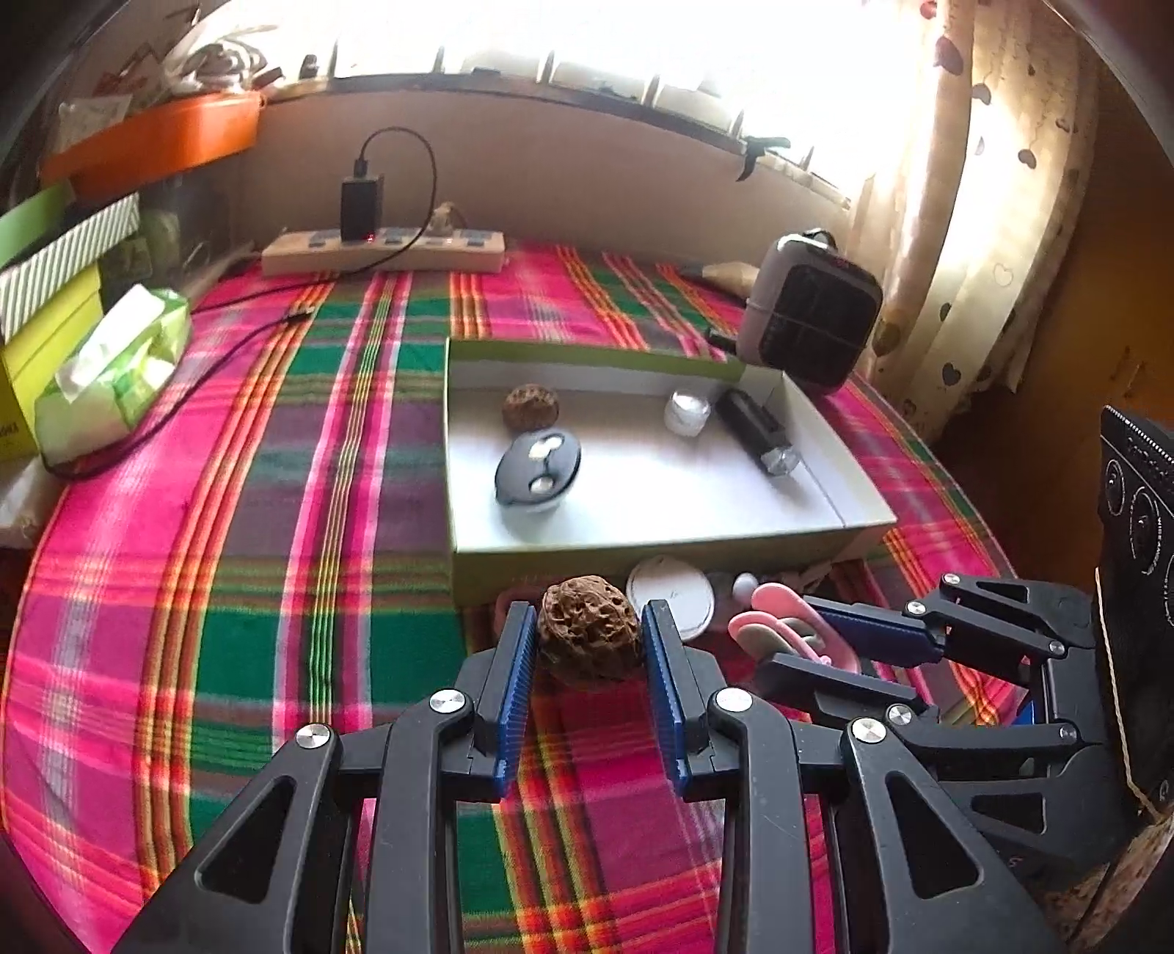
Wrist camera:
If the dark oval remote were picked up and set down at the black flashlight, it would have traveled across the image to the right.
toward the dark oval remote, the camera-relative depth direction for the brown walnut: farther
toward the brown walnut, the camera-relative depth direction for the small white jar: closer
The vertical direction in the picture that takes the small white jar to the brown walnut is down.
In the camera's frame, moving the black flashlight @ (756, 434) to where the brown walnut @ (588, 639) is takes 108 mm to the left, 76 mm down and 166 mm back.
